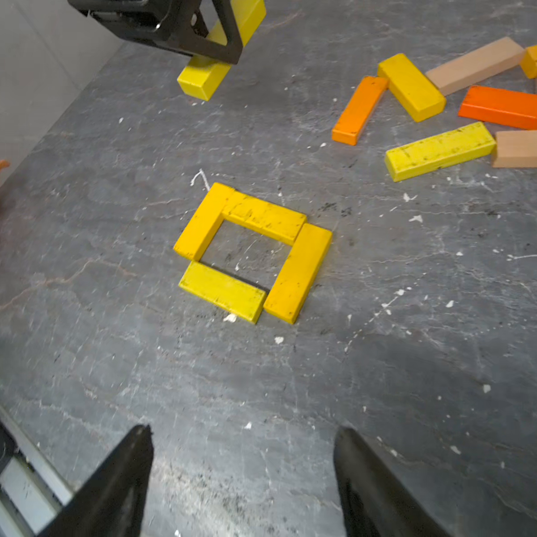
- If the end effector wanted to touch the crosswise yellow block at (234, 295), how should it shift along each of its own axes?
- left by 1.4 centimetres, down by 6.2 centimetres and forward by 18.4 centimetres
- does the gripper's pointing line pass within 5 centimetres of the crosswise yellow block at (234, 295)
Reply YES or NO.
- NO
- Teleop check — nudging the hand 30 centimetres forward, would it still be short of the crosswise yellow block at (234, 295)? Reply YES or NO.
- NO
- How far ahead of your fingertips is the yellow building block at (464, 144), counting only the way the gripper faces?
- ~24.6 centimetres
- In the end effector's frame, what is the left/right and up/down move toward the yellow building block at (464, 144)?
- right by 20.6 centimetres and up by 5.9 centimetres
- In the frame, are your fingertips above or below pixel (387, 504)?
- above
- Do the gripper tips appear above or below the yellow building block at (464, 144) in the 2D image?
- below
